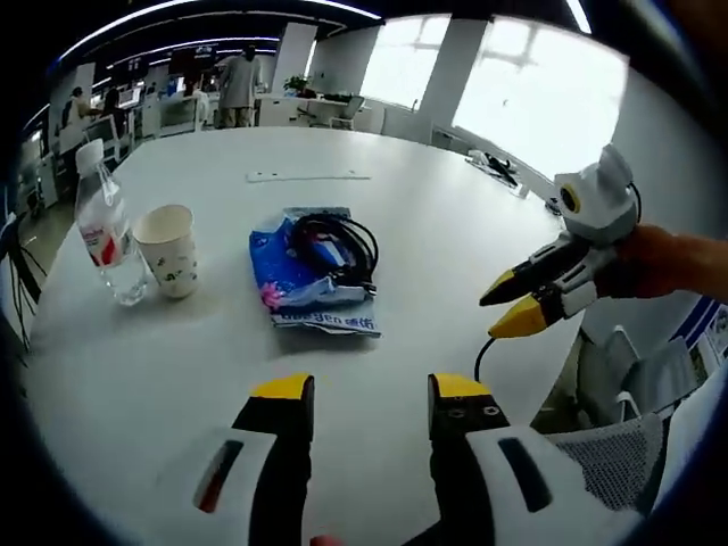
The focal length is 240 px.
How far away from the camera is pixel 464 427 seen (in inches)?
2.63

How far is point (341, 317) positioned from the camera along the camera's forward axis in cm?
22.9

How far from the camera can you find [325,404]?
0.571 ft

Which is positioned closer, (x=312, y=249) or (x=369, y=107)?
(x=312, y=249)

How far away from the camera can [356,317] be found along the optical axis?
0.775 ft

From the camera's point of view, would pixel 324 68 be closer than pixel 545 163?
No

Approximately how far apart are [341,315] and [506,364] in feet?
0.69

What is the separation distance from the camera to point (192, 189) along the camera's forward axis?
349 millimetres

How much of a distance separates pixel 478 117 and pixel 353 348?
2.98 meters

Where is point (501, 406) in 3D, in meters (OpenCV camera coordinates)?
(0.142, 0.148, 0.202)

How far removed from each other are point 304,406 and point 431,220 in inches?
17.71

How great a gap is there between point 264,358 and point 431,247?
1.011 feet

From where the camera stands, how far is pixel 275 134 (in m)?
0.72

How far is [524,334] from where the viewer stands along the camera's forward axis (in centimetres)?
15.9

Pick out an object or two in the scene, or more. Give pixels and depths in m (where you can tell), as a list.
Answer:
- white paper cup (167, 250): 0.152 m
- flat blue plastic packet (305, 290): 0.210 m
- white cap (90, 155)
- round white table (455, 239): 0.442 m
- coiled black cable (338, 245)

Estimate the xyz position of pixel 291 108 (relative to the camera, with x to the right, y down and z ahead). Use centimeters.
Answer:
(-105.3, -215.8, 253.3)

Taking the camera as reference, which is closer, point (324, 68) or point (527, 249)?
point (527, 249)

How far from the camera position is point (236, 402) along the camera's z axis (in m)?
0.15
